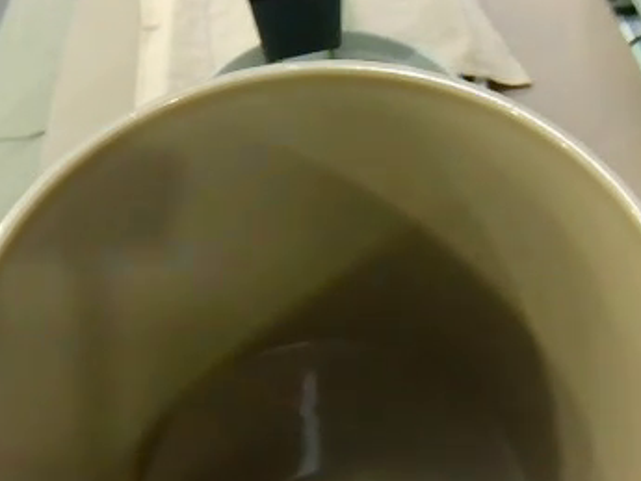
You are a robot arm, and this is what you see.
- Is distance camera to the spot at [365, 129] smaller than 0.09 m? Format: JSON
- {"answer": false}
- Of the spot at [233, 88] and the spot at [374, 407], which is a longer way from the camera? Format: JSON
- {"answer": "spot at [374, 407]"}
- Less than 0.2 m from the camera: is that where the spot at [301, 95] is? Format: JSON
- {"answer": true}
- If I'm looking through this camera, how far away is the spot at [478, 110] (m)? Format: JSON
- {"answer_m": 0.109}
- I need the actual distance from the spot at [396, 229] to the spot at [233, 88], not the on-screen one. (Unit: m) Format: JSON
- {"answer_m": 0.044}
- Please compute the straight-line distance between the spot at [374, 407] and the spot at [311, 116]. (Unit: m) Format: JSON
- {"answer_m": 0.078}
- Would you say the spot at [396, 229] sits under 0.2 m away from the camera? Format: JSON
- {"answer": true}
